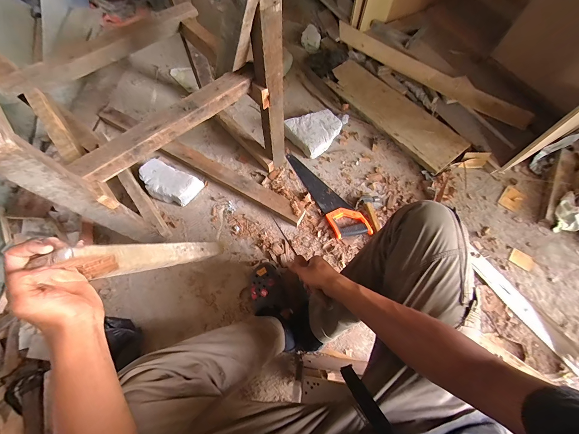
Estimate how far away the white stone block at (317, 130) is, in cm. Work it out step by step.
Opposite edges: (285, 119), (322, 154)
Physical span ≈ 20.0 cm
Span in pixels = √((322 - 285)² + (154 - 119)²) = 51 px
Focal length ≈ 260 px
Depth = focal length · physical span / span in pixels = 260 · 20.0 / 51 = 102.0 cm
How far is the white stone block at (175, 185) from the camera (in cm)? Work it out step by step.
Opposite edges: (138, 170), (195, 197)
Physical span ≈ 22.8 cm
Span in pixels = √((195 - 138)² + (197 - 170)²) = 63 px
Depth = focal length · physical span / span in pixels = 260 · 22.8 / 63 = 94.1 cm
